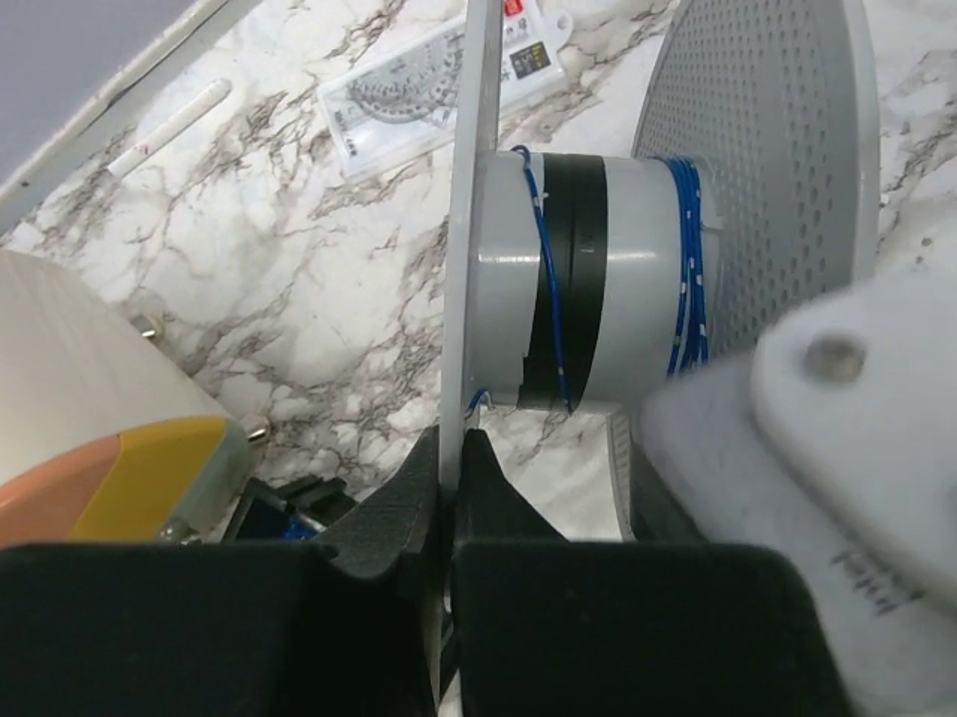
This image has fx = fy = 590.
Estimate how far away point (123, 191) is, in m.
0.487
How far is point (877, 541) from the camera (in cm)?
4.8
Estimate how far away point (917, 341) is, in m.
0.061
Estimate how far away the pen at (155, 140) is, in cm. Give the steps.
Real span ≈ 12.5 cm
Edges: (113, 174), (229, 82)
Apparent span = √((229 - 113)² + (174 - 82)²) = 148 px
Distance from the camera = focal length · real span / apparent span = 590 · 12.5 / 148 = 49.8 cm
